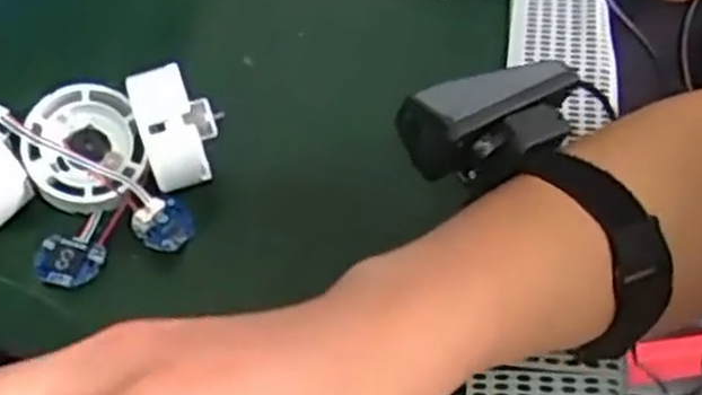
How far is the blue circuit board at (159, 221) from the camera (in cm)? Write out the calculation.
Edges: (131, 225), (195, 225)
Real size ≈ 2.9 cm
Size in the image = 195 − 131 = 64 px
Focal length ≈ 900 px
Depth = focal length × real size ÷ size in the image = 900 × 2.9 ÷ 64 = 40.8 cm
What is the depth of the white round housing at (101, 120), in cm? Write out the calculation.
Edges: (82, 83), (82, 214)
Real size ≈ 5.9 cm
Size in the image = 214 − 83 = 131 px
Depth = focal length × real size ÷ size in the image = 900 × 5.9 ÷ 131 = 40.5 cm
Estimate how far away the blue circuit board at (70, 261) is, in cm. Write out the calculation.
Edges: (34, 258), (106, 258)
Real size ≈ 3.2 cm
Size in the image = 106 − 34 = 72 px
Depth = focal length × real size ÷ size in the image = 900 × 3.2 ÷ 72 = 40.0 cm
